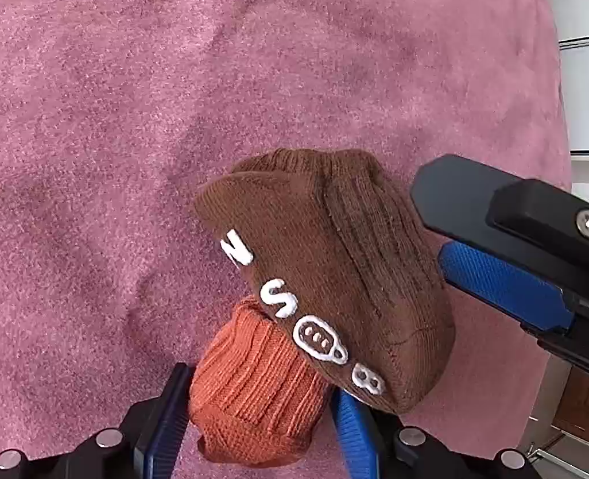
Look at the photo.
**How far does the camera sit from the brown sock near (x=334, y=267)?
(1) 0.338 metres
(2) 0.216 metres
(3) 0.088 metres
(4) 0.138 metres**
(3) 0.088 metres

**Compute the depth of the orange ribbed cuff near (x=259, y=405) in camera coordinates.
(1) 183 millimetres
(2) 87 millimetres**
(2) 87 millimetres

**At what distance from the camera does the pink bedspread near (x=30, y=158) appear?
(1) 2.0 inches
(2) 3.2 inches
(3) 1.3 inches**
(2) 3.2 inches

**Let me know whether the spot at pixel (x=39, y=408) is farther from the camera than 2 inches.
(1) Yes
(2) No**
(1) Yes

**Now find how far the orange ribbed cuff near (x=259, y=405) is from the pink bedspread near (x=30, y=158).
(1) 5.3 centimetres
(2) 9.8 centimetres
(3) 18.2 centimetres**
(2) 9.8 centimetres

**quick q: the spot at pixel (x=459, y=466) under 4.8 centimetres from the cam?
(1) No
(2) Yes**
(1) No

